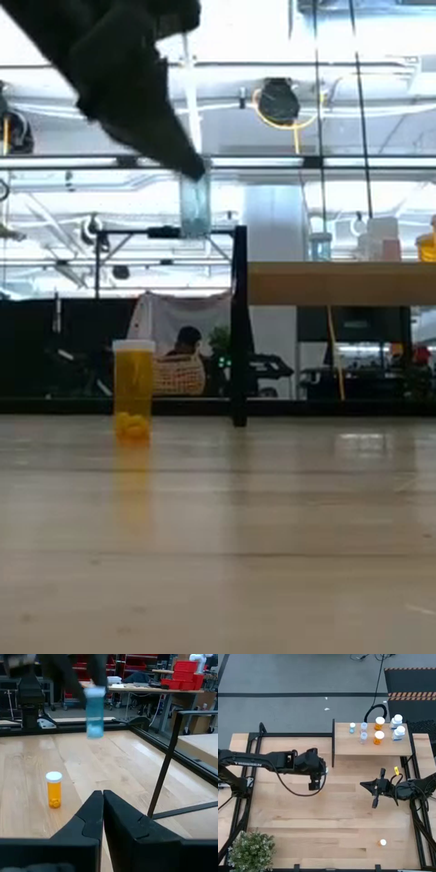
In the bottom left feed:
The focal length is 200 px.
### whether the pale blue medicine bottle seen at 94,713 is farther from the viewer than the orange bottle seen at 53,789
no

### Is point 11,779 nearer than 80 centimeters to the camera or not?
yes

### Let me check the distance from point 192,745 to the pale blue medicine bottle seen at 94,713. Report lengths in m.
~0.126 meters

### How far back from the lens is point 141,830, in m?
~0.065 meters

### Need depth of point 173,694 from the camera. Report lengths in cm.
~332.0 centimeters

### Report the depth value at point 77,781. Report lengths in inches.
~16.3 inches

